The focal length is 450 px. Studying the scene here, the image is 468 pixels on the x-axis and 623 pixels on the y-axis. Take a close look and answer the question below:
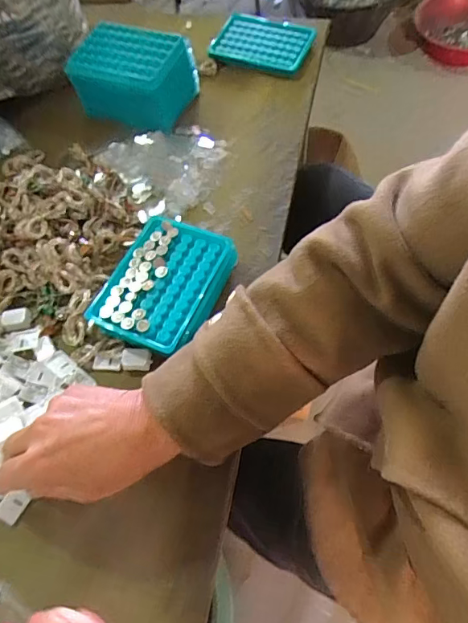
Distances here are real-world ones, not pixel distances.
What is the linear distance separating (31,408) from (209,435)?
0.19m

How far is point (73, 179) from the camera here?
0.49 metres

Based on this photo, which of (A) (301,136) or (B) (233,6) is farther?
(B) (233,6)

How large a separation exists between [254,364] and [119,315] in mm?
172

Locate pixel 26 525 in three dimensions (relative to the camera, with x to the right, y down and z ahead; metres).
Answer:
(-0.170, 0.175, 0.367)

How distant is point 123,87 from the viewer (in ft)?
1.72

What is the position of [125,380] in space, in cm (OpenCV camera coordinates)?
(-10.2, 6.6, 42.4)

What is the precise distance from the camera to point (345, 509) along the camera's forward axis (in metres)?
0.46

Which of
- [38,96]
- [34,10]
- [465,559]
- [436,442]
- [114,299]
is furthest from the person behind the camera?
[38,96]

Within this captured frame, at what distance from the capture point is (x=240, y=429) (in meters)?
0.31

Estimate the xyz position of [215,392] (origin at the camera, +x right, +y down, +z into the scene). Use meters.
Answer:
(-0.012, 0.054, 0.296)

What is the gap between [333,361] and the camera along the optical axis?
1.003 ft

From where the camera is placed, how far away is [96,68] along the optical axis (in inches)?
20.60

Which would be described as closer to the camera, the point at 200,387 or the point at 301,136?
the point at 200,387

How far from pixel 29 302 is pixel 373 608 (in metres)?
0.46

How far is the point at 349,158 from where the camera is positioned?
1.19 m

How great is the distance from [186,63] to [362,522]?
1.803 ft

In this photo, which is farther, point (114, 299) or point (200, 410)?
point (114, 299)

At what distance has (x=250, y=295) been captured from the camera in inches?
12.82

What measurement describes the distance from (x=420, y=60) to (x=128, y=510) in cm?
185.5

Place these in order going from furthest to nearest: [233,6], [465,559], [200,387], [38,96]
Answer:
[233,6] → [38,96] → [200,387] → [465,559]

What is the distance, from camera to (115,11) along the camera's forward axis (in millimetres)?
2167

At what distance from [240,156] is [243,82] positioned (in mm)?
136
